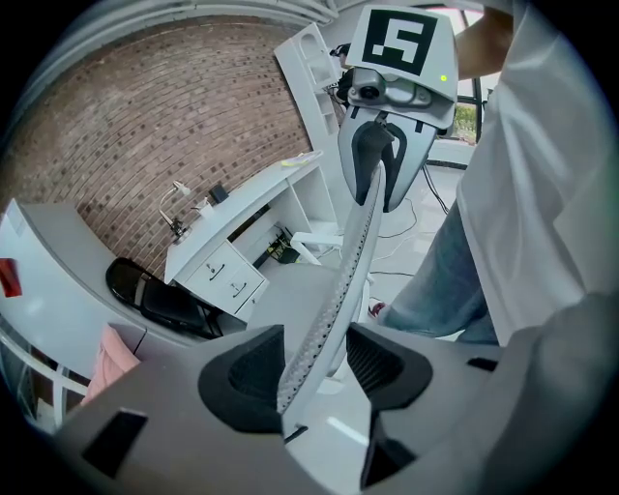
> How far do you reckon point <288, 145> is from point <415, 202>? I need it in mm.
approximately 1487 mm
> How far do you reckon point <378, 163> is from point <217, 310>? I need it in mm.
approximately 1598 mm
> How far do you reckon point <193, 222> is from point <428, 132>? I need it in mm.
approximately 1313 mm
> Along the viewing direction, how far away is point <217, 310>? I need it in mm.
approximately 1192 mm
